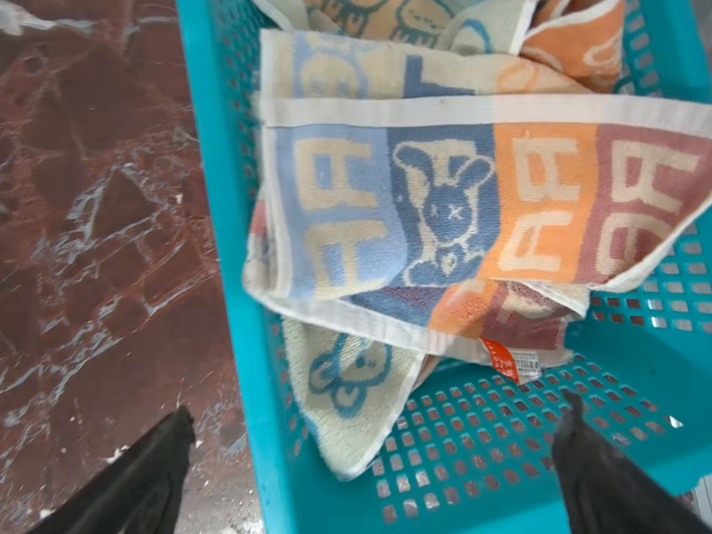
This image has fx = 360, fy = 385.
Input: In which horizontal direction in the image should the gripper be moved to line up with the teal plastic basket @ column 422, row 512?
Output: right
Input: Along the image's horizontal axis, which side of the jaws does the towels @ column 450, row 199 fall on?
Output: right
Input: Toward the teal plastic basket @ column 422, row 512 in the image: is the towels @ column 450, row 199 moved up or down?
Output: down
